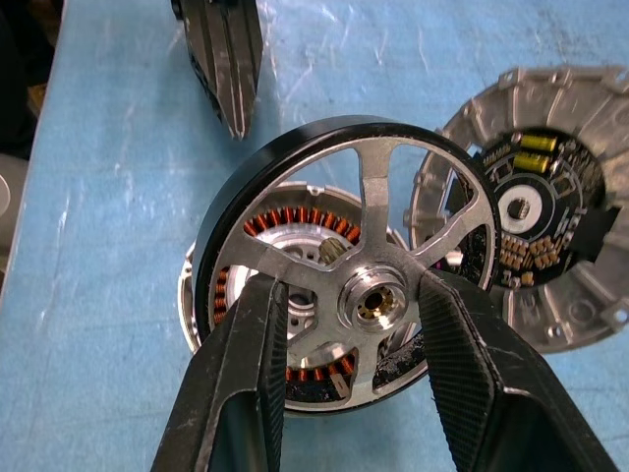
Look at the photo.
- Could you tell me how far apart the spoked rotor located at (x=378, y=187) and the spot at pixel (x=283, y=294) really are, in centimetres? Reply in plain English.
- The distance from the spoked rotor located at (x=378, y=187) to the spot at pixel (x=283, y=294) is 3.2 cm.
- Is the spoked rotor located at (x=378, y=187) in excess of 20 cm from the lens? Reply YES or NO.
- NO
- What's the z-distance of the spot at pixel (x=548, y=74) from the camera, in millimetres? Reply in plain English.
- Looking through the camera, the spot at pixel (x=548, y=74) is about 117 mm away.
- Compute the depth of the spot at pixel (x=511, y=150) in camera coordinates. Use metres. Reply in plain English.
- In this image, the depth of the spot at pixel (x=511, y=150) is roughly 0.131 m.
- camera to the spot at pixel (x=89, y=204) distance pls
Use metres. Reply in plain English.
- Measured from the camera, the spot at pixel (x=89, y=204) is 0.190 m away.
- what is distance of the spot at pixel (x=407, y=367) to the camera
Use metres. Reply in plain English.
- The spot at pixel (x=407, y=367) has a depth from the camera of 0.119 m.
